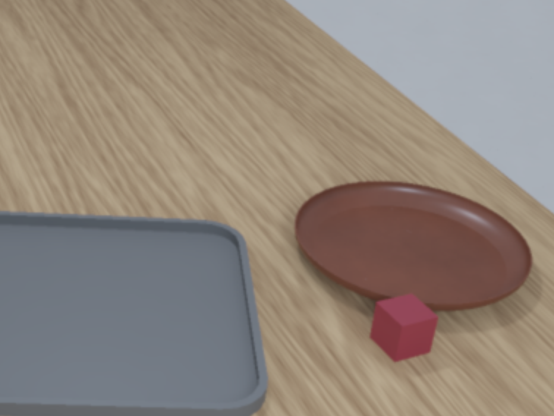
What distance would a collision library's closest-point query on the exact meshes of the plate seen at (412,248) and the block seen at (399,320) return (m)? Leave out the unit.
0.007

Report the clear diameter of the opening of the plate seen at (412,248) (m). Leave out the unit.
0.180

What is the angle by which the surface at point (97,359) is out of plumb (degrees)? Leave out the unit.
90

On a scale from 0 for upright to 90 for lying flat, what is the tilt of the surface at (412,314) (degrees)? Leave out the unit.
89

